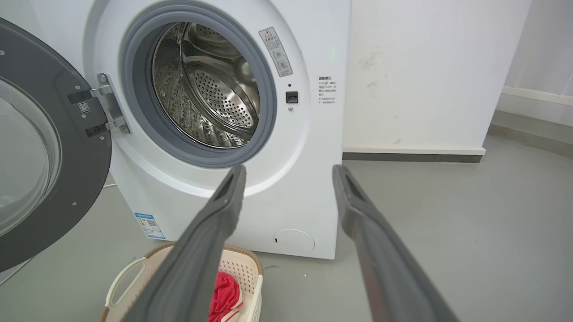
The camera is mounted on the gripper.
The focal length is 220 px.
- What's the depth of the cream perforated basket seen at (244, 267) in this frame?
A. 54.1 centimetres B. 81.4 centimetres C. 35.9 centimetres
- A.
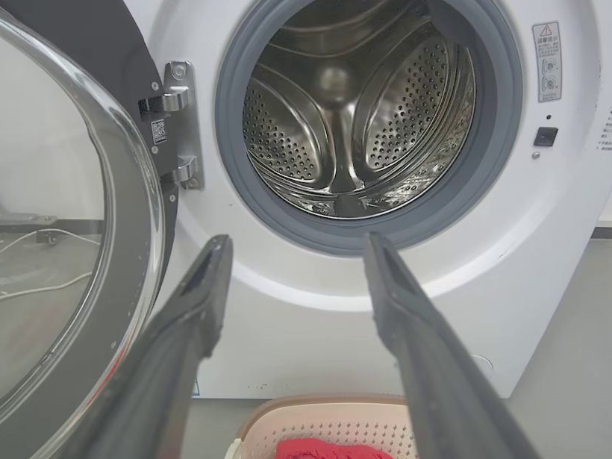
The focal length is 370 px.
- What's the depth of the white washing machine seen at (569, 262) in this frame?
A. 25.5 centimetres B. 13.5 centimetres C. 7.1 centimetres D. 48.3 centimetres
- D.
